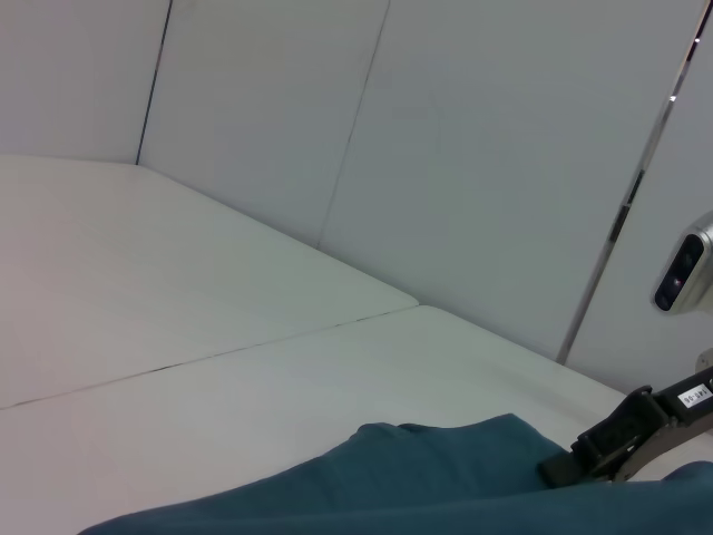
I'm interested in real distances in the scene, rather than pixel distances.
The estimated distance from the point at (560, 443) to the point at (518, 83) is 433 millimeters.
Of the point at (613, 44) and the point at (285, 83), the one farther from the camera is the point at (285, 83).
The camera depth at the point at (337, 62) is 944 millimeters.
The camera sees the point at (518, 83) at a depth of 816 millimeters.
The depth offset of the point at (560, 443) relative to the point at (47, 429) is 201 millimeters.
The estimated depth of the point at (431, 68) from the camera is 872 millimeters.
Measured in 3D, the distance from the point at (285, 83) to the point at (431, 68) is 233 millimeters.
